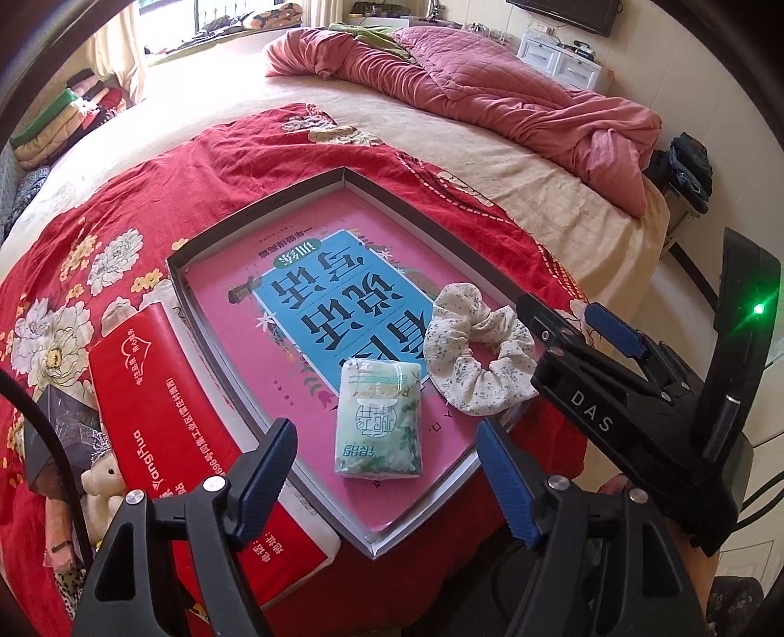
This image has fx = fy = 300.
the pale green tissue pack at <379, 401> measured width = 0.051m
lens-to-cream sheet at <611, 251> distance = 0.336m
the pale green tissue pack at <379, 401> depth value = 0.178m
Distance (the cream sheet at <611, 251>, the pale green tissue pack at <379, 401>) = 0.402m
